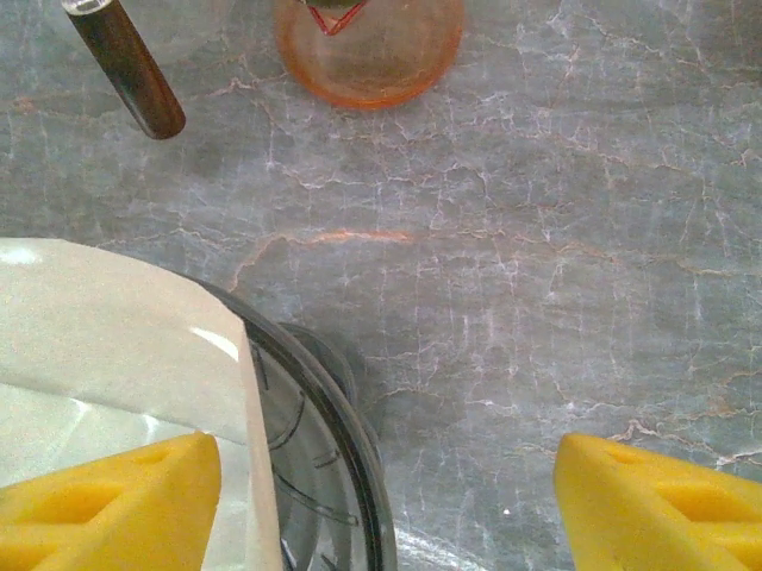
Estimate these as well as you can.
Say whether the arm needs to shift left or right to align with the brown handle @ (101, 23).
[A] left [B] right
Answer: A
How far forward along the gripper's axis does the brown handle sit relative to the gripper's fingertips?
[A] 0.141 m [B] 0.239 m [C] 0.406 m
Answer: A
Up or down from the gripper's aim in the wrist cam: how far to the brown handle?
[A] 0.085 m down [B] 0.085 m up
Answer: B
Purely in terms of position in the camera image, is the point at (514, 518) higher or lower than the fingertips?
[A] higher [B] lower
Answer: B
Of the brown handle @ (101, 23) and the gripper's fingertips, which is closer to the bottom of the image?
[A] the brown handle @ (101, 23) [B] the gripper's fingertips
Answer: B
